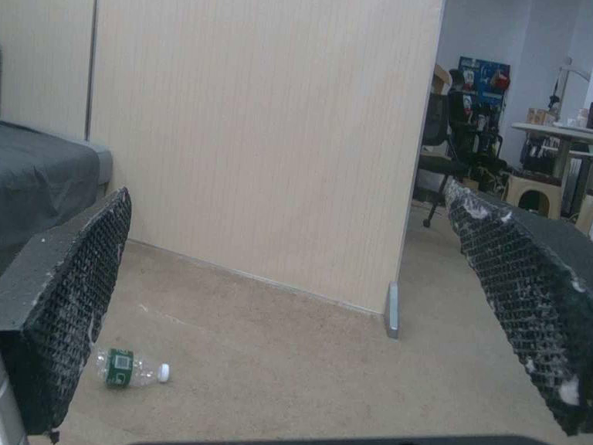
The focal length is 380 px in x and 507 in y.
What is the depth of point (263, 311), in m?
1.196
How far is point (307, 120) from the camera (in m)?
1.252
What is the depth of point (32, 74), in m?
1.489
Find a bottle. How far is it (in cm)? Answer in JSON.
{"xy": [120, 368], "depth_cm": 78.4}
